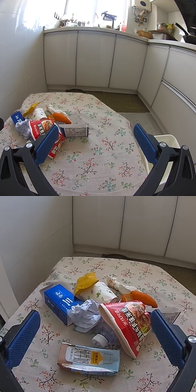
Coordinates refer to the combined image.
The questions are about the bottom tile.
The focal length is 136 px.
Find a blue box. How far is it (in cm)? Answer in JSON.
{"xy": [59, 304], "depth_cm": 32.3}
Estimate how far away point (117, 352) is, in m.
0.231
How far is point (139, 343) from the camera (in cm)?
25.1
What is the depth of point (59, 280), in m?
0.434
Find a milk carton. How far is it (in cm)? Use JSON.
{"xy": [89, 359], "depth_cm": 22.8}
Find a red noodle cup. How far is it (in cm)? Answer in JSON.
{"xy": [127, 326], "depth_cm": 24.3}
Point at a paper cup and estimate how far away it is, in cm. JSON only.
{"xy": [100, 294], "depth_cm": 34.5}
